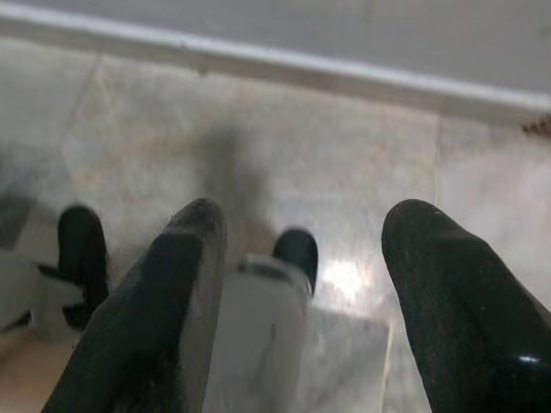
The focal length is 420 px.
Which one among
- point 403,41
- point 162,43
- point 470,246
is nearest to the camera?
point 470,246

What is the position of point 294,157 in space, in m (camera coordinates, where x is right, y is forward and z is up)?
(0.029, 0.642, 0.076)

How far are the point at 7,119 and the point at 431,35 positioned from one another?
63.4cm

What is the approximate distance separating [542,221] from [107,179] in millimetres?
680

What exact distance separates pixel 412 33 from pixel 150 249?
18.47 inches

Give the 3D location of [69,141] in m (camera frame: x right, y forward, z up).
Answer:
(-0.330, 0.654, 0.103)

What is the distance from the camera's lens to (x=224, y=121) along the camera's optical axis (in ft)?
2.111

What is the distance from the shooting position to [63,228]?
2.077 ft

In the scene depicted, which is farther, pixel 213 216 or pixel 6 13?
pixel 6 13

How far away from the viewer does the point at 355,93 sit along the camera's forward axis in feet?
2.087

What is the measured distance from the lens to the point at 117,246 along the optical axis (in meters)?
0.651

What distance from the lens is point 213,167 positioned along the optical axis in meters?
0.649

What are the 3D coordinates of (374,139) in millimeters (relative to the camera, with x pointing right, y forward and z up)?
(151, 640, 102)

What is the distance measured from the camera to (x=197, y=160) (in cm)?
64.7

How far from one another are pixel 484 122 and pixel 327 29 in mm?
315

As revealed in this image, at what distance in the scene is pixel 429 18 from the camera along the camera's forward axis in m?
0.427

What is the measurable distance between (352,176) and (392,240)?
555 millimetres

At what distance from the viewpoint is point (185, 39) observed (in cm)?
59.2

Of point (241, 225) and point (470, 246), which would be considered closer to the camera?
point (470, 246)

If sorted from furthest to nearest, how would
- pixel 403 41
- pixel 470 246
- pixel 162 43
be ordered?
pixel 162 43
pixel 403 41
pixel 470 246

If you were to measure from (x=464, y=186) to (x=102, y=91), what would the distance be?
585 millimetres

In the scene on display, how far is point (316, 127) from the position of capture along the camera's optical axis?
641 millimetres

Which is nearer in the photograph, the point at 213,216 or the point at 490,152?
the point at 213,216
